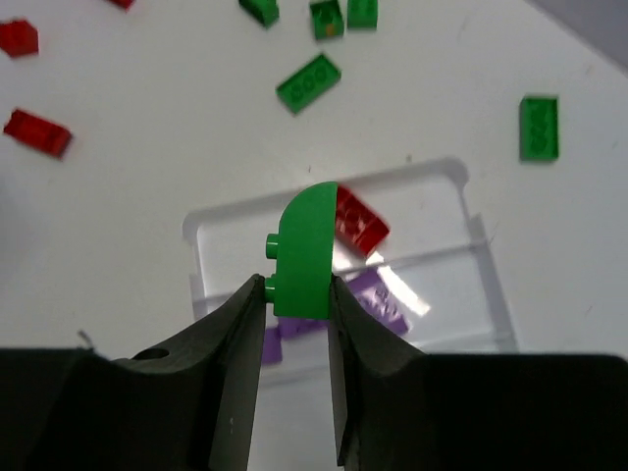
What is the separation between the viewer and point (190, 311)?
37.3cm

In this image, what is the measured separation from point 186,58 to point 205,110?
68mm

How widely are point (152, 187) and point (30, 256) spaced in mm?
145

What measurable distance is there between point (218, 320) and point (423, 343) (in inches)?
11.40

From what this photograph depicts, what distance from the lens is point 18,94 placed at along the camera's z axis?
0.428 m

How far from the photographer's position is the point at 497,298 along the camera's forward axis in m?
0.333

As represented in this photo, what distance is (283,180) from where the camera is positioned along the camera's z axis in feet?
1.275

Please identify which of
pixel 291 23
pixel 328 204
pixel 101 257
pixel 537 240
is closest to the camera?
pixel 328 204

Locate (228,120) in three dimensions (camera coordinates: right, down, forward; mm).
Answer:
(-91, -128, 404)

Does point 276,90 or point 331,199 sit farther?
point 276,90

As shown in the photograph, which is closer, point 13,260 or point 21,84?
point 13,260

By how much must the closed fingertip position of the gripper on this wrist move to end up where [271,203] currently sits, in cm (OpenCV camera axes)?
(-3.6, -5.4, 23.4)

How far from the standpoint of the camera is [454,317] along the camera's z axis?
0.351 meters

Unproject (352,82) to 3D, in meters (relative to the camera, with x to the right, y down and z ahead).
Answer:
(0.040, -0.166, 0.401)

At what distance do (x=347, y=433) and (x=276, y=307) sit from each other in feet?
0.236

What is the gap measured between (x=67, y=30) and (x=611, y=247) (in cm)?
62.1

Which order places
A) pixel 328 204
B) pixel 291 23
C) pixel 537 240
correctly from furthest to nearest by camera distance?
1. pixel 291 23
2. pixel 537 240
3. pixel 328 204

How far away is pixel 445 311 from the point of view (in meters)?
0.352

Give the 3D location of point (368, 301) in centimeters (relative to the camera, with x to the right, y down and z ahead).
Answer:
(4.5, 5.0, 32.1)

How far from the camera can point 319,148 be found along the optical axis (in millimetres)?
392

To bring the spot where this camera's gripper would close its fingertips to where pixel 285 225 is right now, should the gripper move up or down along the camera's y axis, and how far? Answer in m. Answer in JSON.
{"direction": "up", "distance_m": 0.022}

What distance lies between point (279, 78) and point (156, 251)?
0.728 ft

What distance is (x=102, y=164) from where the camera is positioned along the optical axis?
40.6cm

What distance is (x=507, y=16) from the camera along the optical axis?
0.402 m

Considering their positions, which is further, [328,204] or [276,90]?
[276,90]

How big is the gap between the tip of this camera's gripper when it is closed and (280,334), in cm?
21.3

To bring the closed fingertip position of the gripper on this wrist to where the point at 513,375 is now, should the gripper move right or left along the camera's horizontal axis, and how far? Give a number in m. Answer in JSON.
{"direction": "right", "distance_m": 0.024}
